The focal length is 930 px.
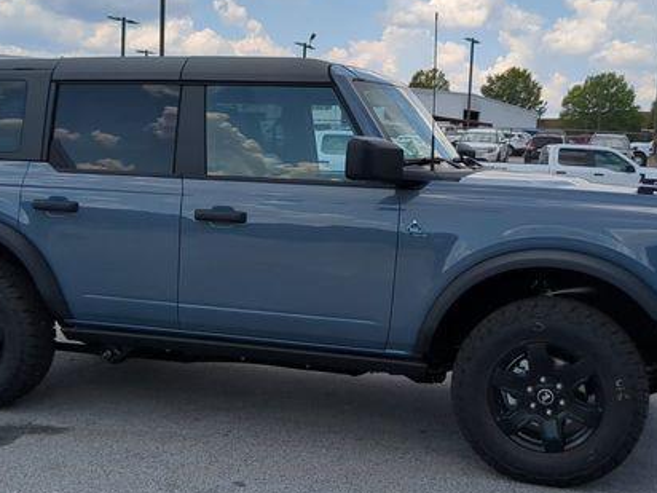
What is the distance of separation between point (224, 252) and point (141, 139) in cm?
81

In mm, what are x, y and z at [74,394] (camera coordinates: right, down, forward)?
(-1545, 901, 5620)

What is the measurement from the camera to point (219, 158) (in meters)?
4.77

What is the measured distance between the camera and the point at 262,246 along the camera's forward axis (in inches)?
180

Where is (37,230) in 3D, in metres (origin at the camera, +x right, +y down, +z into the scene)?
(-1.57, -0.09, 4.99)

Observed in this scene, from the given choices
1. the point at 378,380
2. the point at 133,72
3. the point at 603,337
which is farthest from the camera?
the point at 378,380

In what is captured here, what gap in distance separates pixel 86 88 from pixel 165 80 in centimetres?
49

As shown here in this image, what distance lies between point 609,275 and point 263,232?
5.33ft

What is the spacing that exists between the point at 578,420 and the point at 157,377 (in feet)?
9.62

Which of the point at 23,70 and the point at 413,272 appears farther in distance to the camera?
the point at 23,70

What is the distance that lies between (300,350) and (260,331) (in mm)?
225

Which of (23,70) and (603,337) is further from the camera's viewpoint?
(23,70)

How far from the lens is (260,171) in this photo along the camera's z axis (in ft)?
15.4

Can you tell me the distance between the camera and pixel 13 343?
5062 millimetres

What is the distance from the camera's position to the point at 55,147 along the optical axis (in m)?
5.06

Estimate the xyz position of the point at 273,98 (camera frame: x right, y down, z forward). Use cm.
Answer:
(-28, -75, 471)

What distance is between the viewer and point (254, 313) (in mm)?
4629

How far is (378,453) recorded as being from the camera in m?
4.70

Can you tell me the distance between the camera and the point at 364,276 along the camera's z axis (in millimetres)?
4437

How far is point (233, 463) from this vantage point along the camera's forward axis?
4.48 metres

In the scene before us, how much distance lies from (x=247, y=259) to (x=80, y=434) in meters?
1.32

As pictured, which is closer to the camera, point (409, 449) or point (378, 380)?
point (409, 449)

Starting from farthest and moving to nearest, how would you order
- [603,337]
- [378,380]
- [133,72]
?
[378,380] → [133,72] → [603,337]
